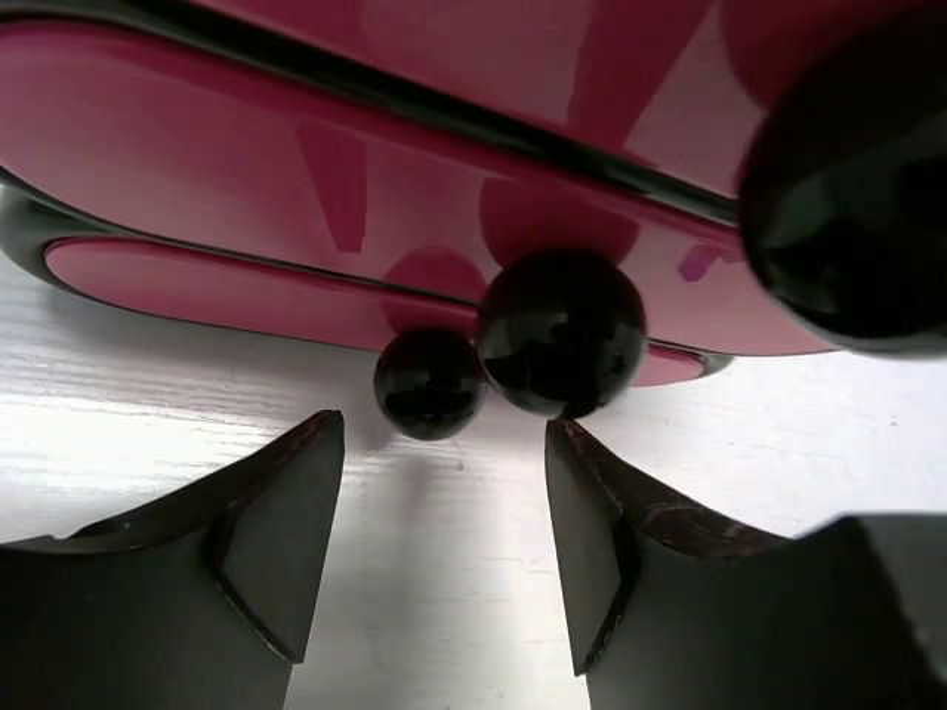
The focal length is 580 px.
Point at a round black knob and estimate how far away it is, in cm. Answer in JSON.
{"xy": [560, 324], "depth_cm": 9.1}
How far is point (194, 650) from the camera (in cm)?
7.0
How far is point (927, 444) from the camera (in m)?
0.316
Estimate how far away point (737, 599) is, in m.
0.048
